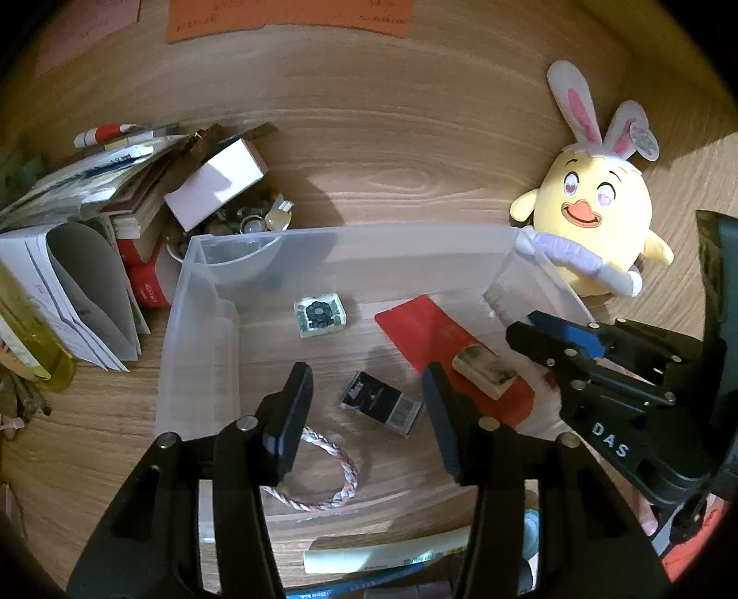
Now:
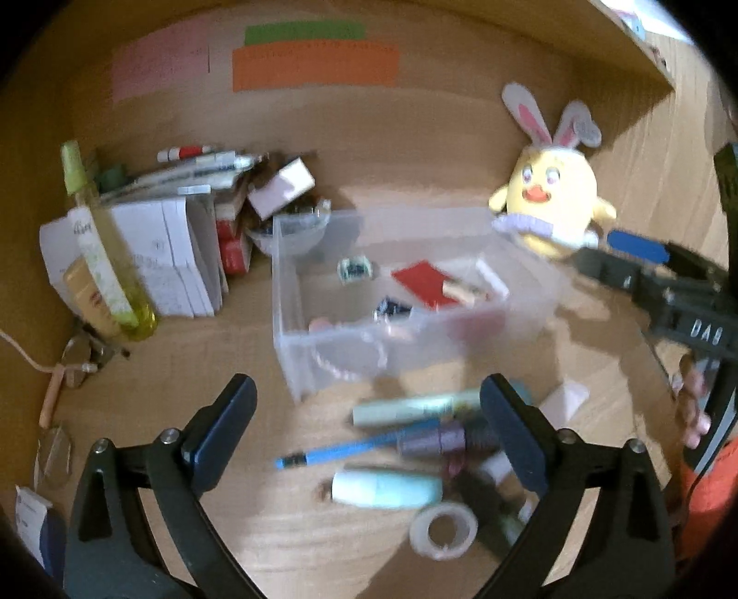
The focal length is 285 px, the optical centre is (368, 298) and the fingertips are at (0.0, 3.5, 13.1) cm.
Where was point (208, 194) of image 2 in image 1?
[81, 215]
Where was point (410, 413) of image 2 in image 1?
[384, 563]
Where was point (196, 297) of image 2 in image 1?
[98, 349]
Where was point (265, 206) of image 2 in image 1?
[189, 213]
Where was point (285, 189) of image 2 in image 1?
[218, 186]
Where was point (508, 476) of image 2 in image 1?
out of view
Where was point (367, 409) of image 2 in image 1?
[323, 557]
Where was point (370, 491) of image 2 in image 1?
out of view
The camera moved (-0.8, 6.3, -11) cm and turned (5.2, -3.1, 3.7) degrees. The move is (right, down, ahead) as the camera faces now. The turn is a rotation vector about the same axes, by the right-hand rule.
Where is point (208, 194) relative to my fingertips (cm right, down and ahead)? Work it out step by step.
In image 1: (81, 215)
Lens distortion: too large to triangulate
Depth by eye ≈ 21.0 cm
Right of the camera ≈ -14.1 cm
Down from the camera ≈ -9.1 cm
From the fingertips = (right, down, depth) − fingertips = (-14.1, -9.1, 21.0) − (0.0, 3.5, 13.1) = (-14.1, -12.6, 7.9) cm
Between the fingers? no
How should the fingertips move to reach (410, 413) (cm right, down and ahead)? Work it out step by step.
In image 1: (384, 563)
Lens distortion: too large to triangulate
Depth by eye ≈ 19.5 cm
Right of the camera ≈ 3.1 cm
Down from the camera ≈ 8.5 cm
From the fingertips = (right, down, depth) − fingertips = (3.1, 8.5, 19.5) − (0.0, 3.5, 13.1) = (3.1, 5.0, 6.4) cm
Between the fingers? no
